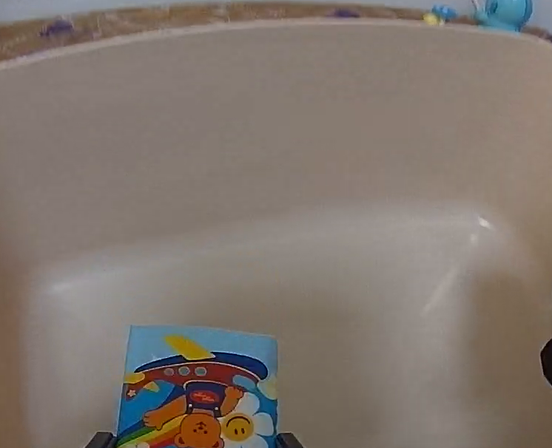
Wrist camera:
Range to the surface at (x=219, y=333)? 0.158 m.
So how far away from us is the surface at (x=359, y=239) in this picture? 0.282 m.
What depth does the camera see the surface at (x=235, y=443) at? 0.134 m.
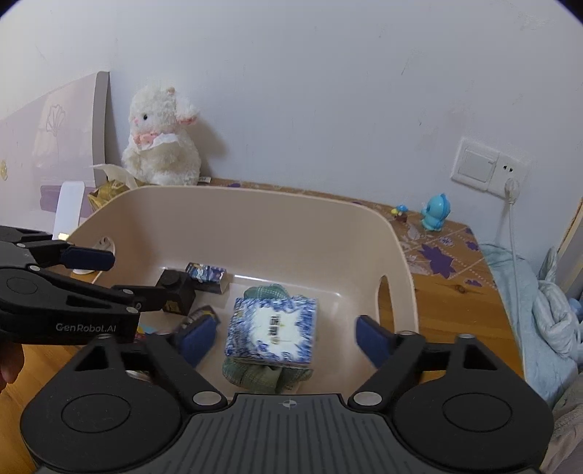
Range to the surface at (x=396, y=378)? 0.065 m.
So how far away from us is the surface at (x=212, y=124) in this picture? 0.494 m.
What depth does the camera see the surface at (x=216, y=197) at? 0.270 m.
